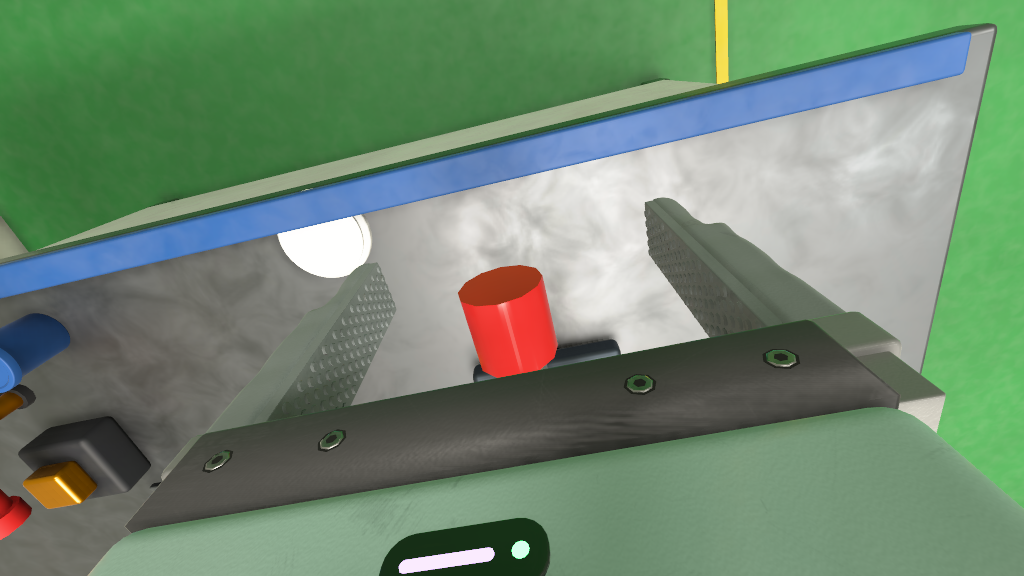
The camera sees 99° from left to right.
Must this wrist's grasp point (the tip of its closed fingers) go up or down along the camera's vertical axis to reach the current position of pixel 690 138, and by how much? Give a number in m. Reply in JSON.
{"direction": "up", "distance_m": 0.135}

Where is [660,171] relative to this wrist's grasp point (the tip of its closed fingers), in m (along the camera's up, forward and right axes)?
(0.106, 0.264, 0.150)

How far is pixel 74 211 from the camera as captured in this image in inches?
52.92

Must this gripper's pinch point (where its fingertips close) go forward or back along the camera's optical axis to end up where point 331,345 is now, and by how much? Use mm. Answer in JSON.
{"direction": "back", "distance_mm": 50}

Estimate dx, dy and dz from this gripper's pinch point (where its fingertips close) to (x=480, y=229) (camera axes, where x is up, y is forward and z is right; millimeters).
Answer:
(51, 292, -34)

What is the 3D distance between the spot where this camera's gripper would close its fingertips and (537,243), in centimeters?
30.2

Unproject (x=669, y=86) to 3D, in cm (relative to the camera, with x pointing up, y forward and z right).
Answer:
(43.4, 95.3, 33.9)

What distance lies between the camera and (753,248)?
0.119 meters

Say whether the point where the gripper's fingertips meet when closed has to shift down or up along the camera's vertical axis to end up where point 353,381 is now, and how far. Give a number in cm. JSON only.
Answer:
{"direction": "down", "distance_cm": 4.3}

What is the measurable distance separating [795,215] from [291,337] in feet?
1.657

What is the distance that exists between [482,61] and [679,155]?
890 mm

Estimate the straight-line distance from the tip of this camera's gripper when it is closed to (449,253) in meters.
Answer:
0.313

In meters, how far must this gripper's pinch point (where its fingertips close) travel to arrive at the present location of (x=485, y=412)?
0.120

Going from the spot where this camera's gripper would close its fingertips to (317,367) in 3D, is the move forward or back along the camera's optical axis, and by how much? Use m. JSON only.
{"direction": "back", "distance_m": 0.060}

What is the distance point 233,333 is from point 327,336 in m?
0.491

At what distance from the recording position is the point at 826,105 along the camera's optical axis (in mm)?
406

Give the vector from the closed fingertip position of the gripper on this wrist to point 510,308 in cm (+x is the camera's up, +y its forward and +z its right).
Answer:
(-2.4, 5.8, -0.1)

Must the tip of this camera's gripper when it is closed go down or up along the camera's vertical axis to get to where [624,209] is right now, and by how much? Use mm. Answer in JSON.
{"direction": "up", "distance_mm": 71}

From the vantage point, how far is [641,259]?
492 millimetres

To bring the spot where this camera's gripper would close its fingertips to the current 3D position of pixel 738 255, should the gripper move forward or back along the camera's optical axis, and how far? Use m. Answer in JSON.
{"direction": "back", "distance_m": 0.069}
